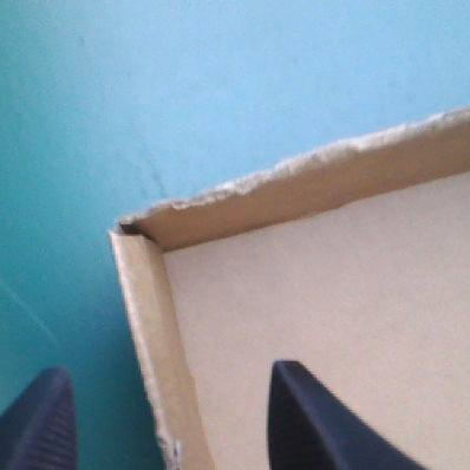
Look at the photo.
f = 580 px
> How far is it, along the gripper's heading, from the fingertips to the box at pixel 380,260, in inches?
Roughly 5.7 inches.
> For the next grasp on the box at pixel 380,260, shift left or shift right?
Right.
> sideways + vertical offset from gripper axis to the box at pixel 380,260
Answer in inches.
3.8 inches right, 1.0 inches down.
